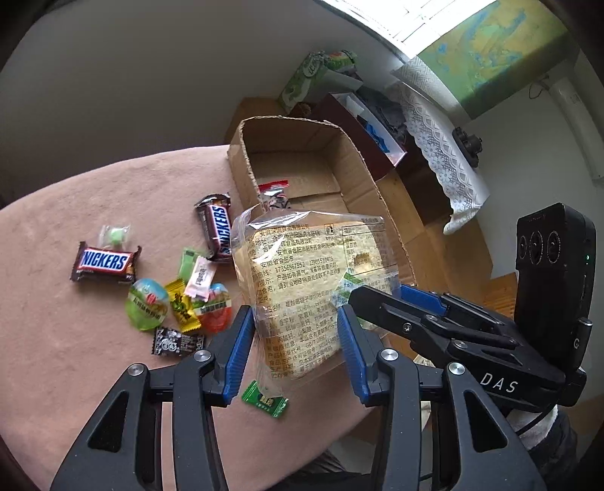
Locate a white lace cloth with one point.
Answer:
[442, 151]

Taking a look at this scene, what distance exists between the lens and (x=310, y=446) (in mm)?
204

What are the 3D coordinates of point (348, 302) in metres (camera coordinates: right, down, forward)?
(0.030, 0.030, 0.131)

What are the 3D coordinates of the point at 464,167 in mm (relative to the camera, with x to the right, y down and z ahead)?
(720, -360, 767)

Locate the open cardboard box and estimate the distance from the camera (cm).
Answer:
[362,166], 30.2 cm

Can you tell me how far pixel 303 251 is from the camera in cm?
12.2

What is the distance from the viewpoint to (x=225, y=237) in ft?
0.728

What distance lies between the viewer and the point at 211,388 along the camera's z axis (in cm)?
6.2

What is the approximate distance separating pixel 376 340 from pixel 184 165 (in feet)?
0.858

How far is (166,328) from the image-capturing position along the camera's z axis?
17.9 cm

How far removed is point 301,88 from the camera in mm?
648

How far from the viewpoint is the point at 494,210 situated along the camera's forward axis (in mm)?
1615

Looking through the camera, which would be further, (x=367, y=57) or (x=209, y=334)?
(x=367, y=57)

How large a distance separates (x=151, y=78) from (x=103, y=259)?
57.7cm

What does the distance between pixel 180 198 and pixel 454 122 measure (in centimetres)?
204.8

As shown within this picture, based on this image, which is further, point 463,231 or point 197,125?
point 463,231

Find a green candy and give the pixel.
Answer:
(266,400)

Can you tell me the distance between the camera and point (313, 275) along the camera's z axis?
0.396 feet

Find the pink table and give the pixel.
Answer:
(57,340)

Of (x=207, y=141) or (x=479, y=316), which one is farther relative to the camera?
(x=207, y=141)

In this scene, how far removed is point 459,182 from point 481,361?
1.007 m
